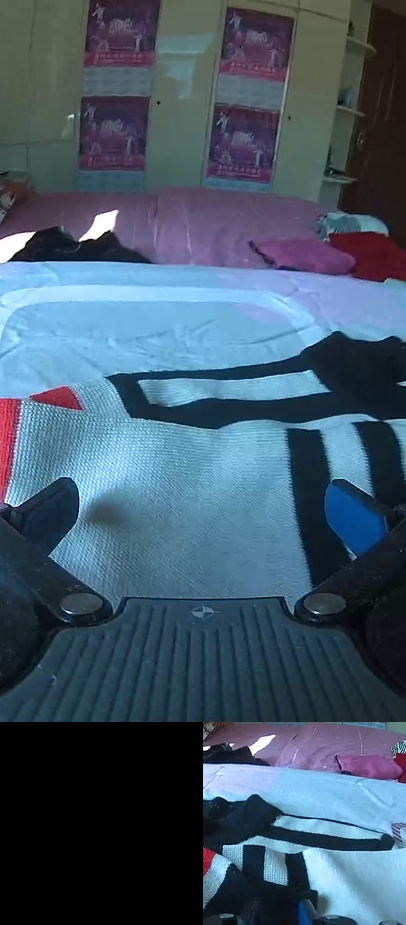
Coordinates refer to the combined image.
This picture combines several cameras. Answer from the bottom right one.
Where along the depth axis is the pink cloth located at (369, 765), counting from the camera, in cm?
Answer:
106.7 cm or so.
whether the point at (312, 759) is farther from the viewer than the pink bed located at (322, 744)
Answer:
No
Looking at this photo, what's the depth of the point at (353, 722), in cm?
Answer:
I'd estimate 241.3 cm.
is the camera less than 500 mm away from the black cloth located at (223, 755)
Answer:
No
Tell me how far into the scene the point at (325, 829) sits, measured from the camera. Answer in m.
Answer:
It's 0.274 m away.
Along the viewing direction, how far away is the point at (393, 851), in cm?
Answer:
The depth is 23.2 cm.
